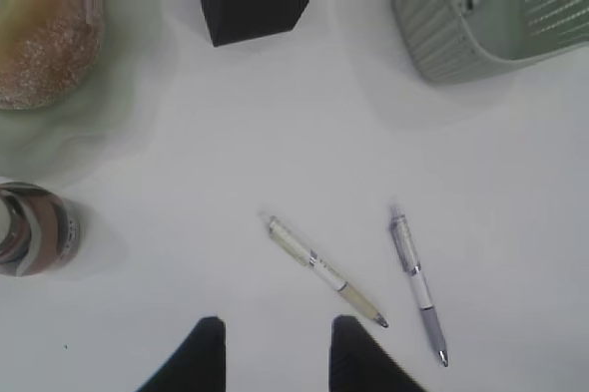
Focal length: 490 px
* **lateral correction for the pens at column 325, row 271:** Right.
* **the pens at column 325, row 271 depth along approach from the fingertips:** 10.6 in.
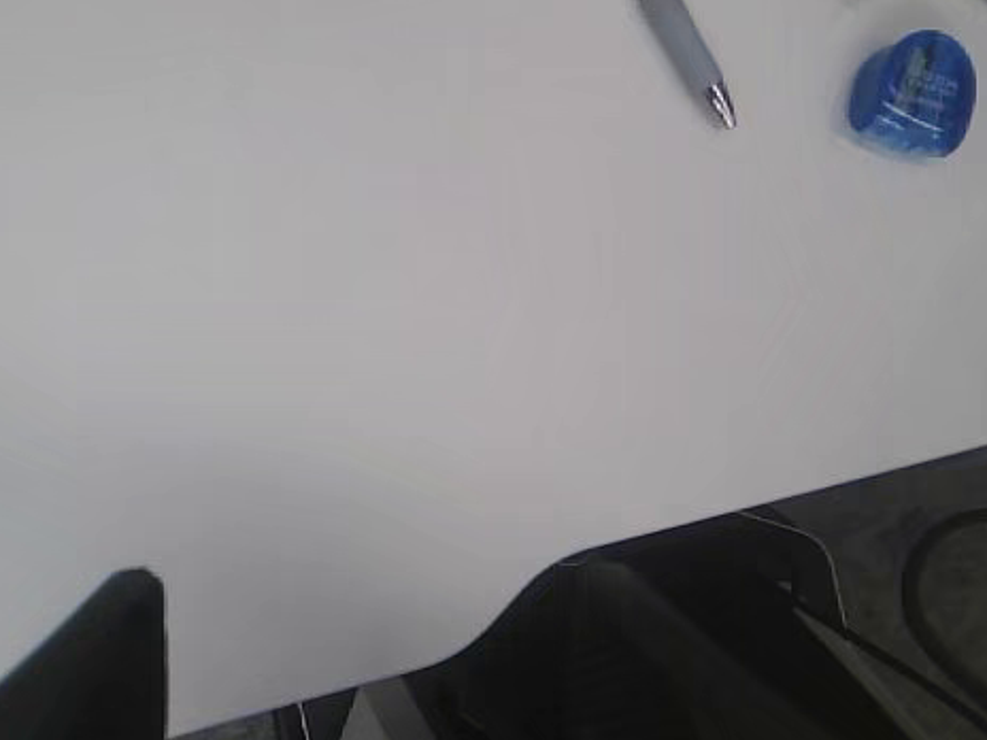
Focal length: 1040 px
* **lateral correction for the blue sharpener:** Right.
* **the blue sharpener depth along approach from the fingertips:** 10.6 in.
